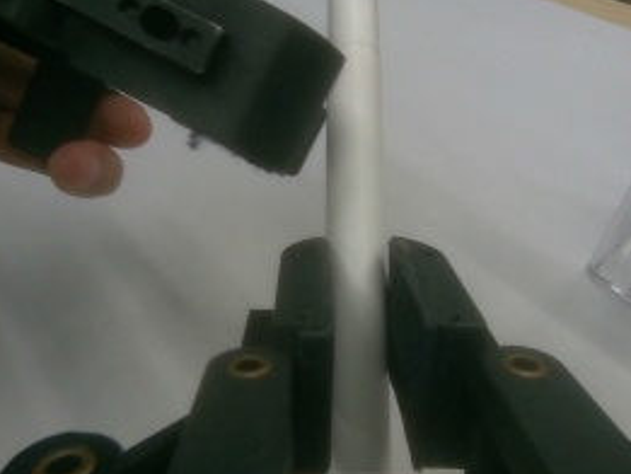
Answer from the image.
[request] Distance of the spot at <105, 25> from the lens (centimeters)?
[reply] About 8.3 centimeters.
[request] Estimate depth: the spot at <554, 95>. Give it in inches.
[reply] About 12.9 inches.
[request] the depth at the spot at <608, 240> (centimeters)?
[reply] About 21.0 centimeters.
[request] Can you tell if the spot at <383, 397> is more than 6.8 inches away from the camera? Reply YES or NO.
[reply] NO.
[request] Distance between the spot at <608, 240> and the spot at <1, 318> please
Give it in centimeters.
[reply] About 24.6 centimeters.
